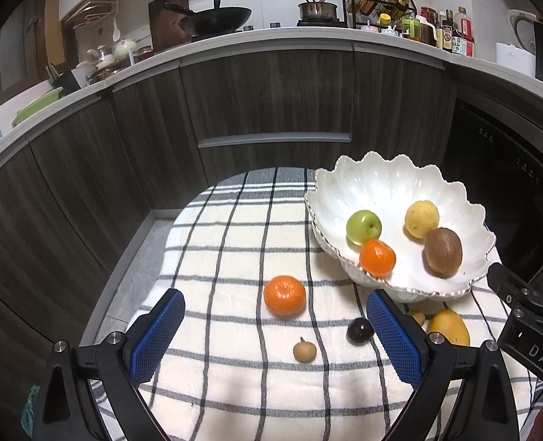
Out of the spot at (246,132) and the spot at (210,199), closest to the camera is the spot at (210,199).
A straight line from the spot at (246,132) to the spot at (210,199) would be 471 mm long.
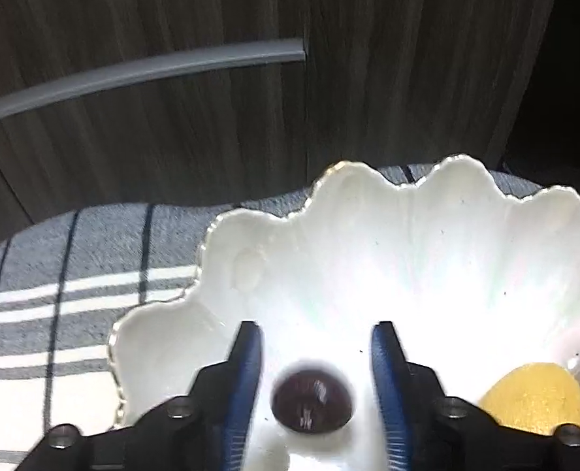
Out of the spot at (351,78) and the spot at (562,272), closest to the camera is the spot at (562,272).
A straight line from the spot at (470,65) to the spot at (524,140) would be 183 mm long.
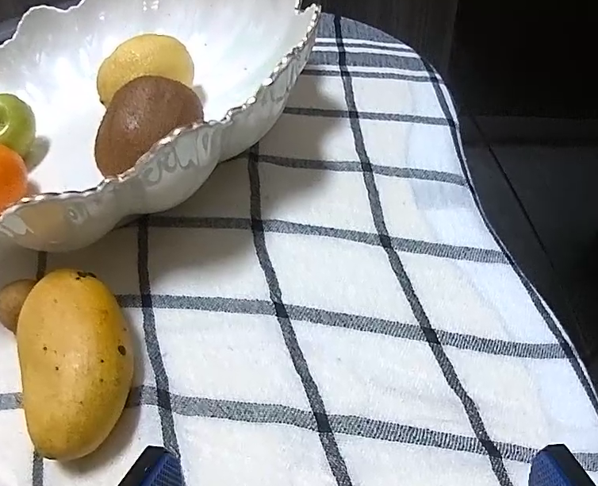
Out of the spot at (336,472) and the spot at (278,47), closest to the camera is the spot at (336,472).
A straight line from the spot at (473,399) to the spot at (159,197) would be 153 mm long.
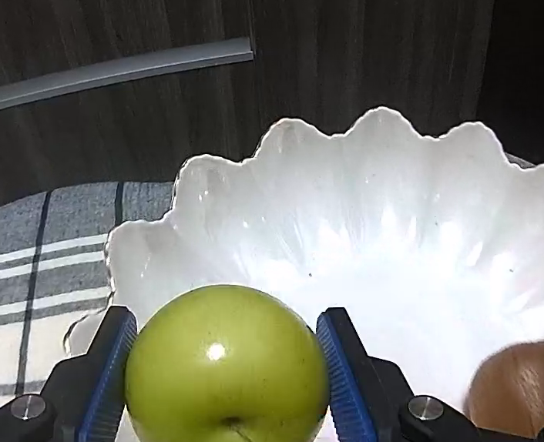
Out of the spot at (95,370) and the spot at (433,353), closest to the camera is the spot at (95,370).
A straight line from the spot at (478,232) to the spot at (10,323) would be 305 mm long.
